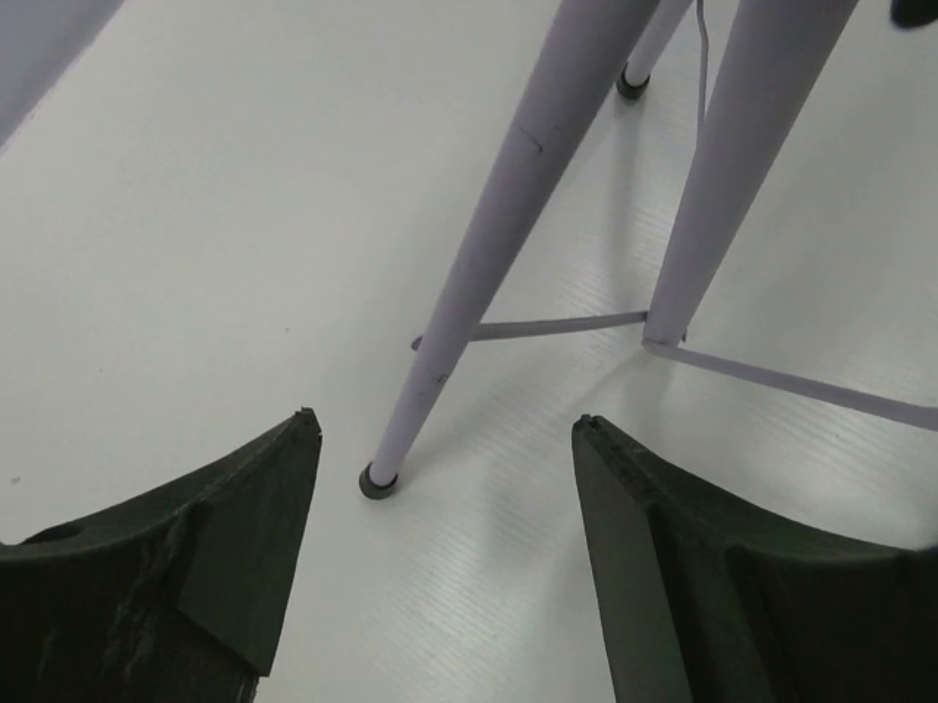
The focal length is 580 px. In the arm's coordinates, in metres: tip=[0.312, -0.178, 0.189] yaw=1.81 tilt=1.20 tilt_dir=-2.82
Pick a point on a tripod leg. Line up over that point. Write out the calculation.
Tripod leg: at (594, 32)
Spot straight below the gripper: (525, 491)
Error right in the image: about 0.041 m
Error up in the image: about 0.054 m
Image right, in the arm's axes = (cos(yaw), sin(yaw)) = (cos(1.81), sin(1.81)) = (-0.237, 0.972)
Image up, in the arm's axes = (-sin(yaw), cos(yaw)) = (-0.972, -0.237)
Move = error right * image right + error up * image up = 0.041 * (-0.237, 0.972) + 0.054 * (-0.972, -0.237) = (-0.062, 0.027) m
Target = tip + move = (0.312, -0.178) + (-0.062, 0.027) = (0.250, -0.151) m
Length of the move = sqrt((-0.062)^2 + 0.027^2) = 0.068 m
Lined up before the move (within 0.02 m)? 0.068 >= 0.02, so no
